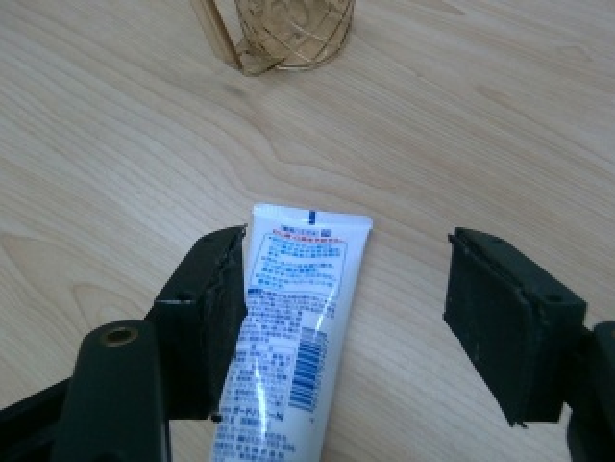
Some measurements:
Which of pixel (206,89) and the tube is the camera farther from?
pixel (206,89)
